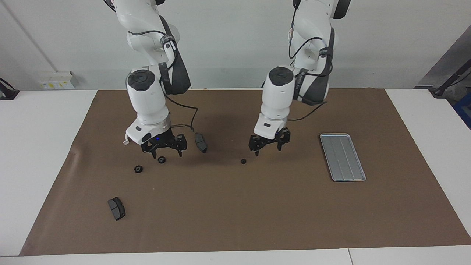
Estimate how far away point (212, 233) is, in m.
0.81
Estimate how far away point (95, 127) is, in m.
1.08
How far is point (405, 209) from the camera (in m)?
0.88
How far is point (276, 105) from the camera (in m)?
0.64
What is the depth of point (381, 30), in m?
1.69
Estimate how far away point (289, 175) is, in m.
0.95
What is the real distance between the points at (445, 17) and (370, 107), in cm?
114.2
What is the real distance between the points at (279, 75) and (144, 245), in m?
0.72
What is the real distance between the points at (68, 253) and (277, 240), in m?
0.71
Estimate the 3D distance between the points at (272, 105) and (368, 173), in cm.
61.0
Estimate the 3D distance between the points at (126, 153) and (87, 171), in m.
0.16
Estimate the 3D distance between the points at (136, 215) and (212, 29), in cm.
132.5
